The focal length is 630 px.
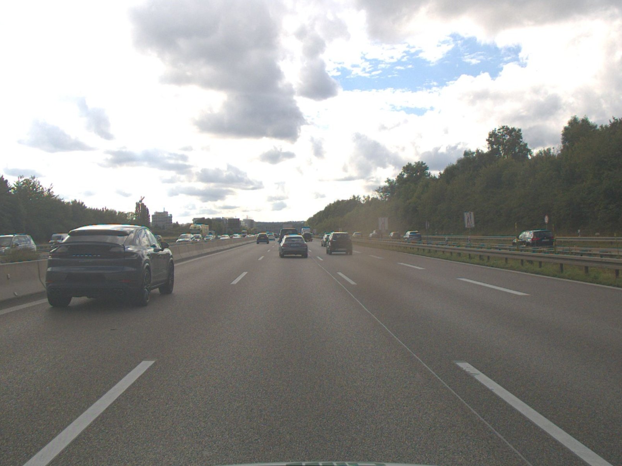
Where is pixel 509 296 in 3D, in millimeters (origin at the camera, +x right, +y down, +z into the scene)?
(4564, 1398, 14550)

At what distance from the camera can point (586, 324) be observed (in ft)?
33.8

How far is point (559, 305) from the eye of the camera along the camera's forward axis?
12.8 m

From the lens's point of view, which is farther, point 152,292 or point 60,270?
point 152,292

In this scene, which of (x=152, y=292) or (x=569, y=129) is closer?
(x=152, y=292)

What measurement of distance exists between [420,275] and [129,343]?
14.5m

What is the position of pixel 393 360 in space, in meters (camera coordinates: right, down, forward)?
(0.98, 1.44, 7.46)

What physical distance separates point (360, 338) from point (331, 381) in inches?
106

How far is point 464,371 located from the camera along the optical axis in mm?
6857

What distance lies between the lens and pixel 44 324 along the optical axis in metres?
10.6

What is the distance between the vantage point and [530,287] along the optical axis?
55.0ft

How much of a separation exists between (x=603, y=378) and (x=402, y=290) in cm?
980

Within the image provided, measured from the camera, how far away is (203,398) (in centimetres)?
590

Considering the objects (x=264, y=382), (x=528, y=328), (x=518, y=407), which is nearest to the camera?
(x=518, y=407)

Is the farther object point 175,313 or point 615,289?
point 615,289

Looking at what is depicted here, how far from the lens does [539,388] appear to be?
611 cm

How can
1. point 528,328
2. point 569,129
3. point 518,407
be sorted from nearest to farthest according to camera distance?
point 518,407 < point 528,328 < point 569,129

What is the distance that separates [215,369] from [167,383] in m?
0.80

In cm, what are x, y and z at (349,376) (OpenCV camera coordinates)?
(40, 145, 664)

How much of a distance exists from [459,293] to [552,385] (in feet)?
29.8

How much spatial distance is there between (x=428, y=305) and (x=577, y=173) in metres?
57.3

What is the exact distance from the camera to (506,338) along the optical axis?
29.4 ft

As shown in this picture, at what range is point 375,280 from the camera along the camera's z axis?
1924 centimetres
